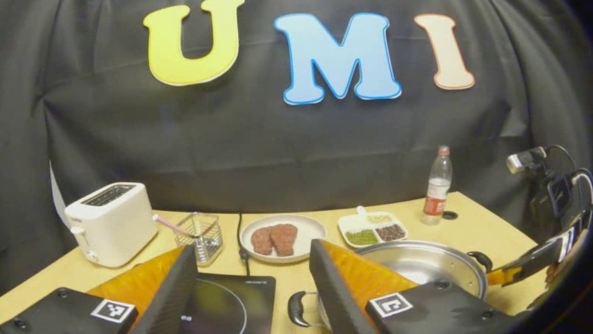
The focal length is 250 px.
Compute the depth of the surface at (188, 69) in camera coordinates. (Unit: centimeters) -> The camera is 63.2 centimeters from the surface at (188, 69).
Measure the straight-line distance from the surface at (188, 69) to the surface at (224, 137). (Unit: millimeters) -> They're about 273 millimeters apart.
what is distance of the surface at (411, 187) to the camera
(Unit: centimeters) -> Roughly 77.1 centimeters.
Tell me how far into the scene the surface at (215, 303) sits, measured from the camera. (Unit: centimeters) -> 33.2 centimeters from the camera.
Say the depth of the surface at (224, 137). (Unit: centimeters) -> About 70.0 centimeters from the camera.
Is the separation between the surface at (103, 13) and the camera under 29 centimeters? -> No.
